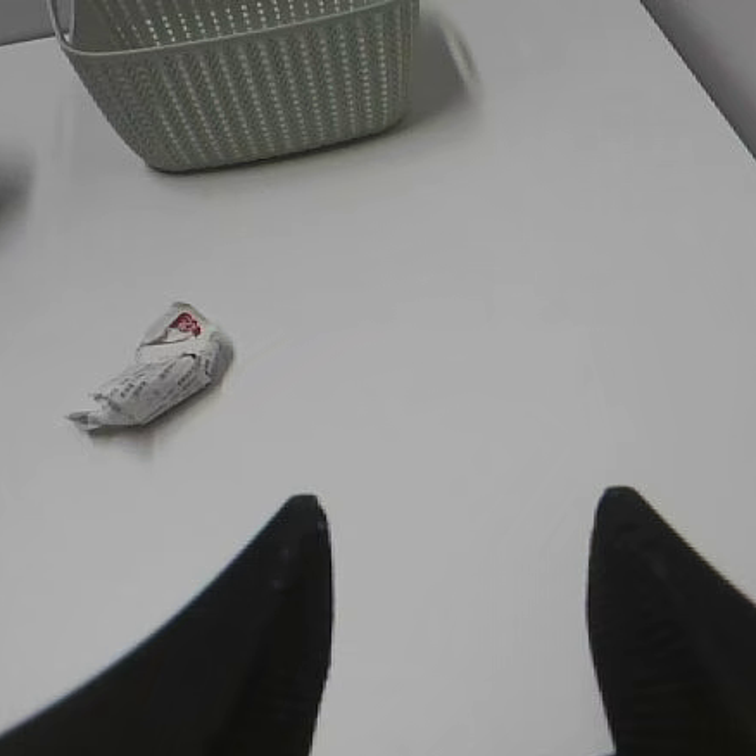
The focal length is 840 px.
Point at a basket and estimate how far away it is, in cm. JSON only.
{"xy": [244, 78], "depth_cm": 45.0}
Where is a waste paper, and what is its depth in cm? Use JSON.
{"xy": [149, 371], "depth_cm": 38.2}
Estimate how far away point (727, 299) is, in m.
0.42
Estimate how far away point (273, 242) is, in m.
0.47
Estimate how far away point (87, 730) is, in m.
0.07
